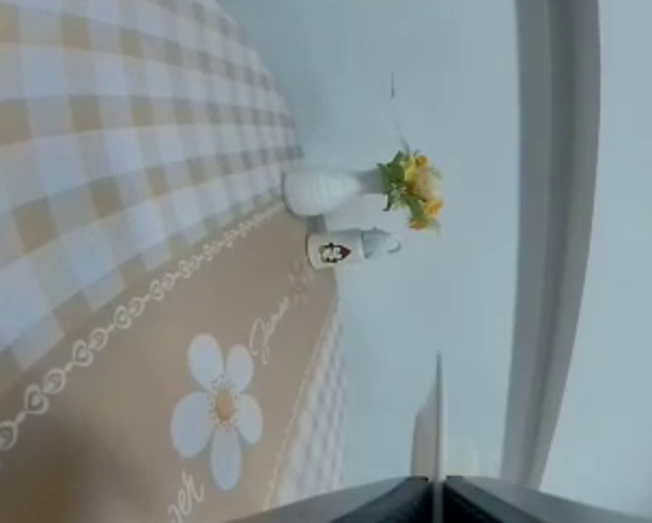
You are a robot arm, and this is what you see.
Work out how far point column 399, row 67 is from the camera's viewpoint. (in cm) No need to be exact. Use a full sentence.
From where the picture was taken, point column 399, row 67 is about 80 centimeters away.
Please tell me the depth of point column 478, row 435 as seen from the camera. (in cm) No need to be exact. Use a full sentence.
The range from the camera to point column 478, row 435 is 112 centimeters.
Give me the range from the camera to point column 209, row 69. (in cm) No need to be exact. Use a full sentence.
The distance from the camera to point column 209, row 69 is 45 centimeters.
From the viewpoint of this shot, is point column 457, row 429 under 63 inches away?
yes
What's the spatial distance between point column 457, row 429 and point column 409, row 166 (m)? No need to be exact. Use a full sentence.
The actual distance between point column 457, row 429 and point column 409, row 166 is close to 1.07 meters.
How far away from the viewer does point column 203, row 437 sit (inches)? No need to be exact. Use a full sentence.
In this image, the depth of point column 203, row 437 is roughly 13 inches.
